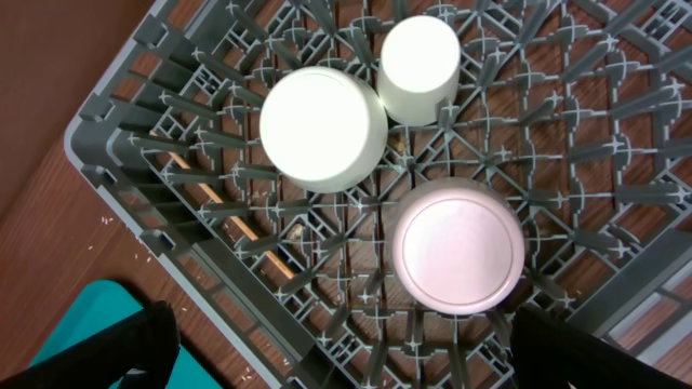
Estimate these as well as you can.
Which side of the cup do I put my fingers on to slide it closer to the gripper, left or right, in the camera view?
Right.

Is the statement 'the cup is to the right of the gripper, as the camera sees it' false or true?
True.

